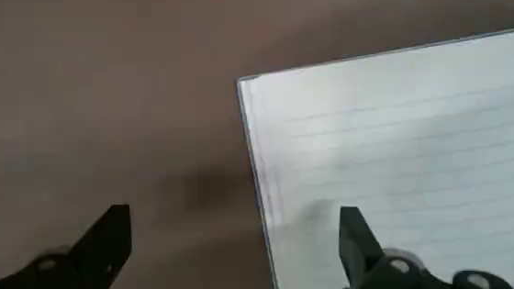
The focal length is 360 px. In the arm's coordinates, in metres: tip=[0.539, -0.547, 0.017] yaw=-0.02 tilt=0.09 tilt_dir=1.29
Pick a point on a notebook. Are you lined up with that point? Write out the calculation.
Notebook: pixel (424, 137)
Going straight down, the gripper lands at: (239, 194)
Offset right in the image ≈ 0.086 m
Offset up in the image ≈ 0.031 m
Image right, in the arm's axes = (cos(yaw), sin(yaw)) = (cos(-0.02), sin(-0.02)) = (1.000, -0.020)
Image up, in the arm's axes = (-sin(yaw), cos(yaw)) = (0.020, 1.000)
Move = offset right × image right + offset up × image up = 0.086 × (1.000, -0.020) + 0.031 × (0.020, 1.000) = (0.087, 0.029) m
New position = tip + move = (0.539, -0.547) + (0.087, 0.029) = (0.626, -0.518) m
Length of the move = √(0.087² + 0.029²) = 0.092 m
Lined up (within 0.02 m)? 0.092 ≥ 0.02, so no
